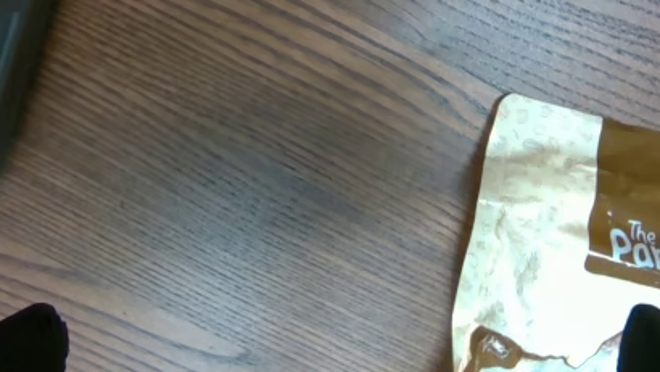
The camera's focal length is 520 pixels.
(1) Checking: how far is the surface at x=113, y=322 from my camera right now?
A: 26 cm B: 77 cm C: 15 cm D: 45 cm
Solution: A
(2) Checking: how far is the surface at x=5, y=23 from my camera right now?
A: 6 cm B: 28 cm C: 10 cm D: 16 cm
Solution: D
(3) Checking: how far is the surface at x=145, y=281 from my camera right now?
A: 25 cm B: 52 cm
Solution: A
